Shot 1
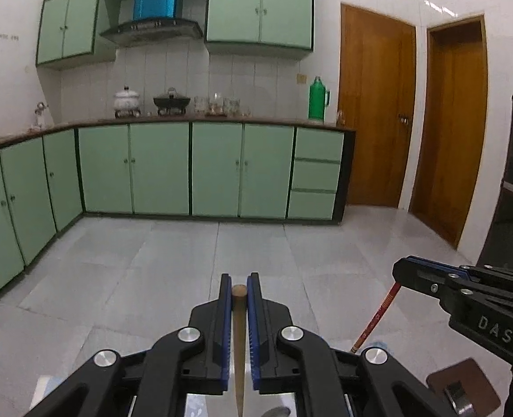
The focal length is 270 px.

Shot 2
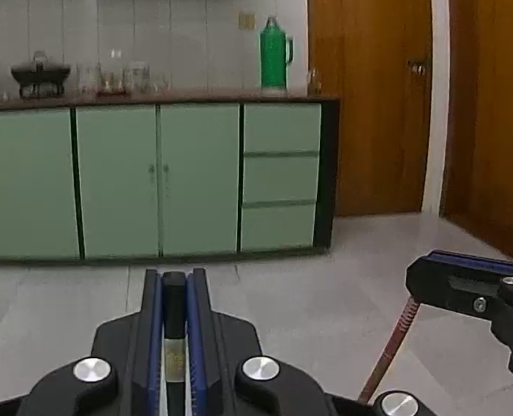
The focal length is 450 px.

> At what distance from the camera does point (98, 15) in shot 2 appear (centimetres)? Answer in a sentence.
The distance from the camera to point (98, 15) in shot 2 comes out to 213 cm.
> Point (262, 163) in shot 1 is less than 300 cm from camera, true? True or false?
true
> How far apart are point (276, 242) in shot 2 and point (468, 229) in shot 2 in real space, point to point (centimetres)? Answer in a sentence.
The distance separating point (276, 242) in shot 2 and point (468, 229) in shot 2 is roughly 133 cm.
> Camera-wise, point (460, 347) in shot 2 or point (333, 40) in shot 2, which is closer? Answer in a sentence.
From the camera's viewpoint, the closer of point (460, 347) in shot 2 and point (333, 40) in shot 2 is point (460, 347) in shot 2.
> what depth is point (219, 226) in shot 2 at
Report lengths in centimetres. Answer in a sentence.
The distance from the camera to point (219, 226) in shot 2 is 207 cm.
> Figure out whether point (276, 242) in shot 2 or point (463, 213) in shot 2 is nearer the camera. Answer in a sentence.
Comparing point (463, 213) in shot 2 and point (276, 242) in shot 2, the smaller distance from the camera belongs to point (276, 242) in shot 2.
